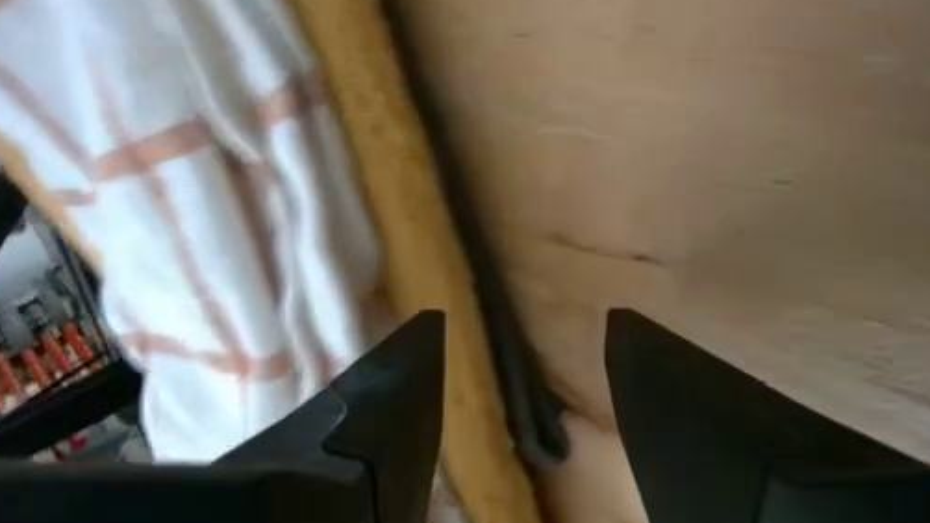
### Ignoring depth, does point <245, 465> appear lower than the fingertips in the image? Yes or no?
Yes

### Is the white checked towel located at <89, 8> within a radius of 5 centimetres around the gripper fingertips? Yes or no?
No

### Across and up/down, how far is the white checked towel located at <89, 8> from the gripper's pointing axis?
9.6 centimetres to the left; 5.6 centimetres up

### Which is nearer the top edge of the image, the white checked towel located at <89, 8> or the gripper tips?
The white checked towel located at <89, 8>

